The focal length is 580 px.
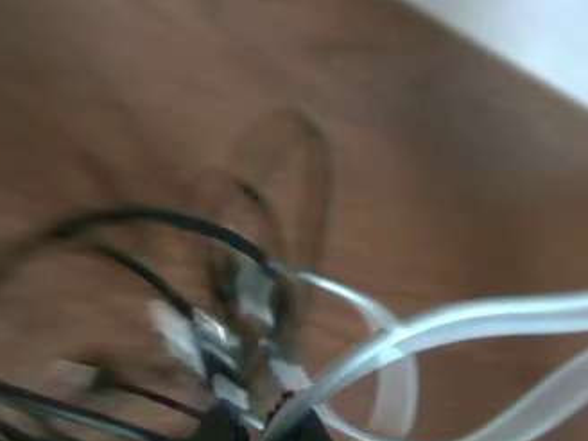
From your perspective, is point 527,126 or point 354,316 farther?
point 527,126

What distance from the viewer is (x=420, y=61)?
66.0 cm

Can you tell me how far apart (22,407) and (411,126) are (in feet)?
1.51

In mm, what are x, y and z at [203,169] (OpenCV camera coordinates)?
(-67, -37, 429)

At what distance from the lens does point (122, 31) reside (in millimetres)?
410

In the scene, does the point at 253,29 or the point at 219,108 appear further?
the point at 253,29

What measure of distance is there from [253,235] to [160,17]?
0.18 m

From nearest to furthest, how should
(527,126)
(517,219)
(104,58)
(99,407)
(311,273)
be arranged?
(99,407)
(104,58)
(311,273)
(517,219)
(527,126)

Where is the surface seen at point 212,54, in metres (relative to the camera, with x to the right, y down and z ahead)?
(-0.065, -0.131, 0.460)

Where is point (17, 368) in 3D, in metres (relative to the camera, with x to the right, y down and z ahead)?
(-0.154, 0.082, 0.312)

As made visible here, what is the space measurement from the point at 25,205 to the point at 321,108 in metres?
0.28

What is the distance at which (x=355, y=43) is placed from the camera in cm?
59.0

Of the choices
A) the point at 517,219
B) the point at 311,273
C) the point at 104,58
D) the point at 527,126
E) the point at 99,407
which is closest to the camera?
the point at 99,407

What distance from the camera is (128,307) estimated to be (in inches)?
14.34

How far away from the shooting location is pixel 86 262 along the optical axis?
35.3cm

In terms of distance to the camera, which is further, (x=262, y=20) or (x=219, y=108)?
(x=262, y=20)

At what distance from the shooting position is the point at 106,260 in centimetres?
36.1

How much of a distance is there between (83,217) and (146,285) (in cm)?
5.9

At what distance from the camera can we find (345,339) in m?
0.48

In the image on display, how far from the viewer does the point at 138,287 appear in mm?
372

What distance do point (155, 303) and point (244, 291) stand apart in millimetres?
75

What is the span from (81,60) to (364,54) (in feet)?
1.01

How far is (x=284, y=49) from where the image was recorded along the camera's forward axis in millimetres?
518
